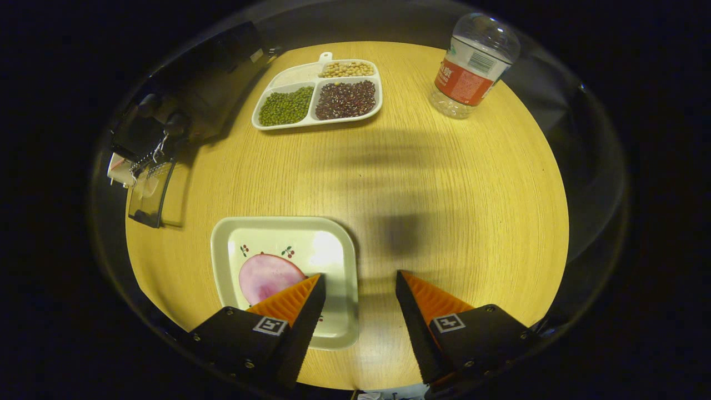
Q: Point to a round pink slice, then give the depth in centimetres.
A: (265,275), 13.6 cm
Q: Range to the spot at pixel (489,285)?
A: 12.9 cm
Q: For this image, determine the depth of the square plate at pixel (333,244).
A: 14.6 cm
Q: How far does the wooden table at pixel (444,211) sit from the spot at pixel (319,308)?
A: 14.3 cm
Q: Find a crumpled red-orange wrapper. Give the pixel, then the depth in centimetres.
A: no crumpled red-orange wrapper visible
